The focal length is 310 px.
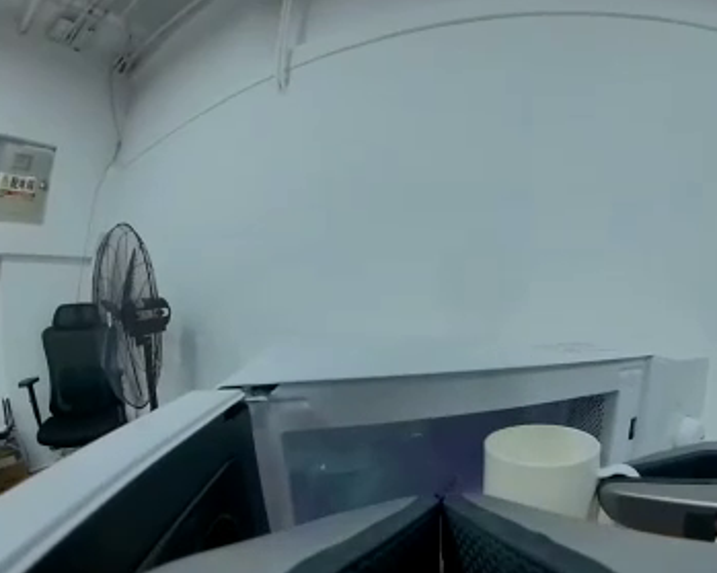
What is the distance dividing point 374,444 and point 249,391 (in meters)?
0.35

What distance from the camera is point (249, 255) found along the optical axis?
1.33 m

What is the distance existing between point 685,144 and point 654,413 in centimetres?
99.0

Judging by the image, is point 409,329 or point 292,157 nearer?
point 409,329

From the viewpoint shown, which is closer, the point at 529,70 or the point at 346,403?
the point at 346,403

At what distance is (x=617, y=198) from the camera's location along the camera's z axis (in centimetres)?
70.2

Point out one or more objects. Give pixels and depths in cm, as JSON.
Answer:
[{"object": "cup", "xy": [539, 469], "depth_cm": 13.4}]

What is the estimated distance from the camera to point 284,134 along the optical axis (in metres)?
1.30

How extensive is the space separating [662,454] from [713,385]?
0.89m

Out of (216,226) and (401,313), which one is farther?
(216,226)

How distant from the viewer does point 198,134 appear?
5.280ft

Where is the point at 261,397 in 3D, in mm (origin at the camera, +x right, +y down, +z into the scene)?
(-53, 57, 159)

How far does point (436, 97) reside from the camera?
997mm

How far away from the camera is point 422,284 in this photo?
37.97 inches

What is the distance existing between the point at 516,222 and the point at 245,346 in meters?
1.14

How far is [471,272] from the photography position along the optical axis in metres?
0.89

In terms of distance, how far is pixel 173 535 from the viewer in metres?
0.07

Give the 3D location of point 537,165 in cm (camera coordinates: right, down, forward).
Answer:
(51.2, -38.7, 82.3)
